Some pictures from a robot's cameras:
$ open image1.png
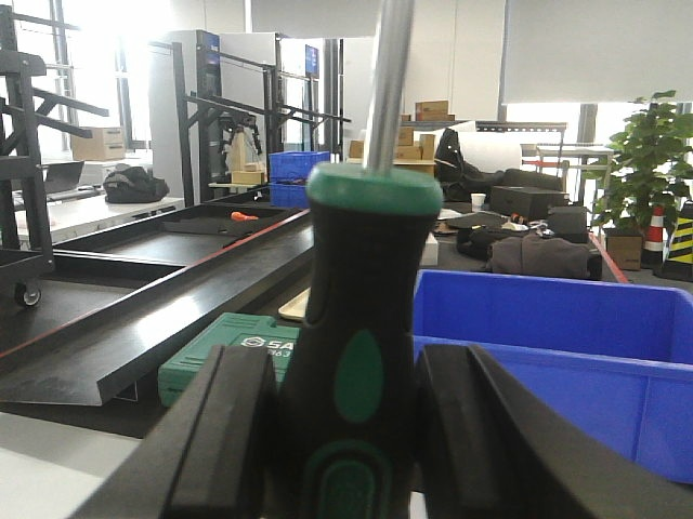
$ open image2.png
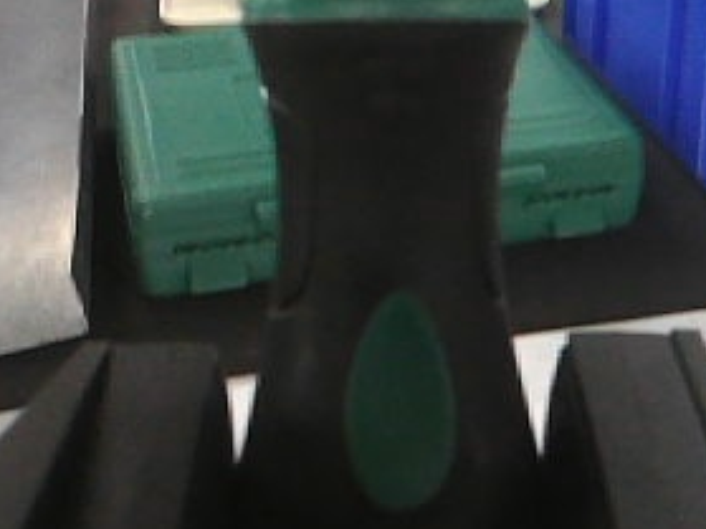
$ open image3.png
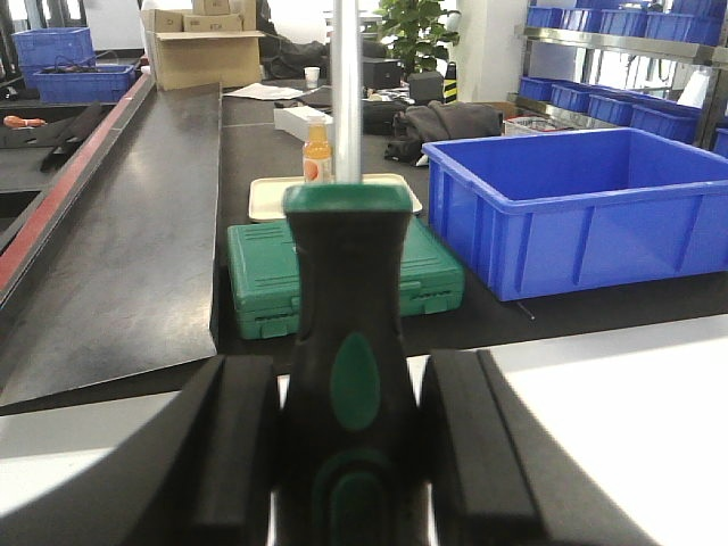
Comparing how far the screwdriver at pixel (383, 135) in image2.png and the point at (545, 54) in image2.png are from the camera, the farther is the point at (545, 54) in image2.png.
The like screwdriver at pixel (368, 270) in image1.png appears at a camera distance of 9.4 centimetres.
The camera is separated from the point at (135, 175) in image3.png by 136.1 centimetres.
